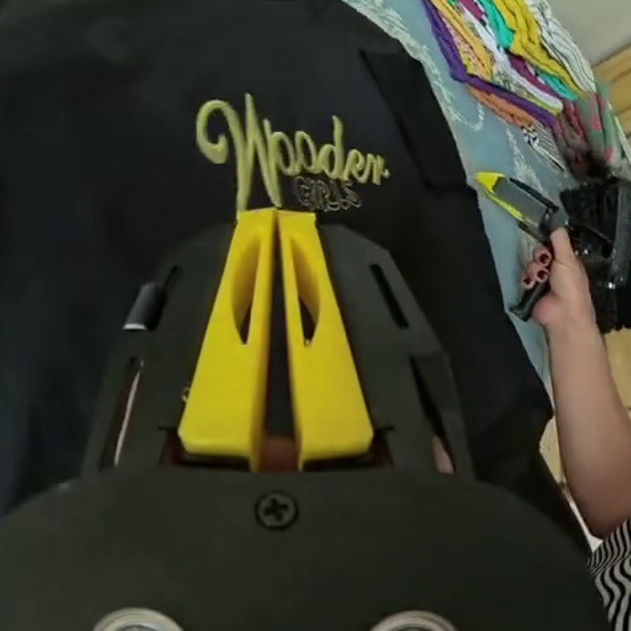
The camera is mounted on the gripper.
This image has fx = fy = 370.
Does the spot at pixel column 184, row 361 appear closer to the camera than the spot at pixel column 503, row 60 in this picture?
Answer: Yep.
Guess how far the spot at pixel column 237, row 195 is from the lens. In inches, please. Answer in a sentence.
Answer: The camera depth at the spot at pixel column 237, row 195 is 12.2 in.
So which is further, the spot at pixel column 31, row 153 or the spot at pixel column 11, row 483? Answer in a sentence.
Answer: Seen from the camera, of the spot at pixel column 31, row 153 and the spot at pixel column 11, row 483 the further one is the spot at pixel column 31, row 153.
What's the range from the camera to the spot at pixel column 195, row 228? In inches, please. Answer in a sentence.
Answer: The z-distance from the camera to the spot at pixel column 195, row 228 is 11.0 in.
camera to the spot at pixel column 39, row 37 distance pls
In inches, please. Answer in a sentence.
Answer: In camera coordinates, the spot at pixel column 39, row 37 has a depth of 7.6 in.
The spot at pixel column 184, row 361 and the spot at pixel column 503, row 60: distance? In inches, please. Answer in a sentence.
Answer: distance from the spot at pixel column 184, row 361 to the spot at pixel column 503, row 60 is roughly 36.5 in
